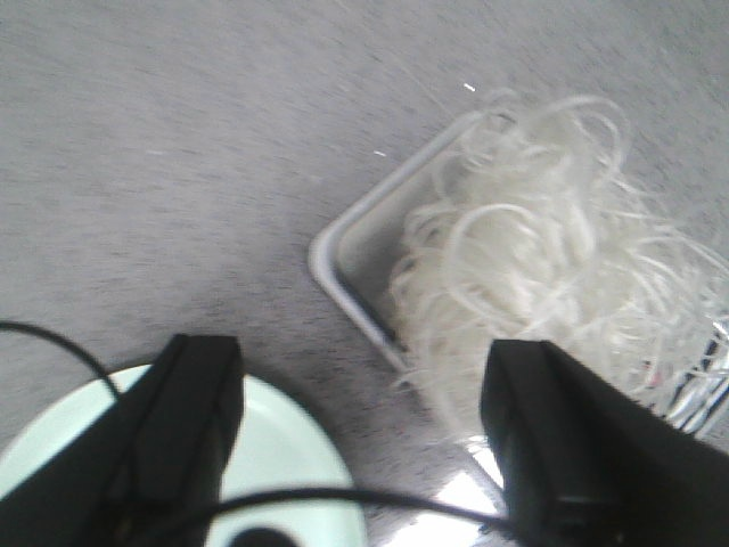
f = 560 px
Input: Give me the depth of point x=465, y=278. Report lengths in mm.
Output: roughly 235 mm
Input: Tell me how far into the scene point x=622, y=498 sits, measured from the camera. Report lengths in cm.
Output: roughly 7.6 cm
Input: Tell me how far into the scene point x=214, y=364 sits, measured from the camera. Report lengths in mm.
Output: roughly 101 mm
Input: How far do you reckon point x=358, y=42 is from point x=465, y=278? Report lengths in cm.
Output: roughly 20.9 cm
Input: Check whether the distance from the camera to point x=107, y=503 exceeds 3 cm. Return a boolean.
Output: true
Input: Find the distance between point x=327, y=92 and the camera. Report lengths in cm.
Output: roughly 36.0 cm
